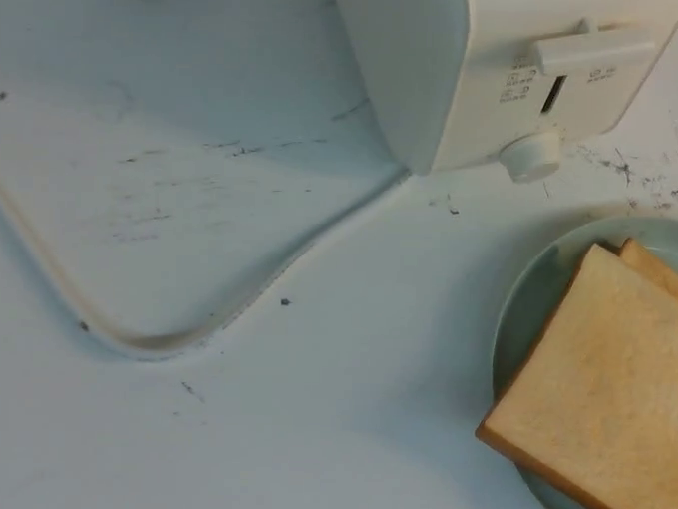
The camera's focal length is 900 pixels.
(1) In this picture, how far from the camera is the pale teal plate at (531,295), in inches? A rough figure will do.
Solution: 18 in.
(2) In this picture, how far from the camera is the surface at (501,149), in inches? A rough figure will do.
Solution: 17 in.
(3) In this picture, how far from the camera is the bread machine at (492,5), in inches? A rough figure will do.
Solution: 13 in.
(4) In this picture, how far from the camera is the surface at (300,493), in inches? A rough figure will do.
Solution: 17 in.
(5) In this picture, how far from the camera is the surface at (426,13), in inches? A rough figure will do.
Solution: 15 in.
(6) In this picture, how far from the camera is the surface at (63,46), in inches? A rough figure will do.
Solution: 19 in.
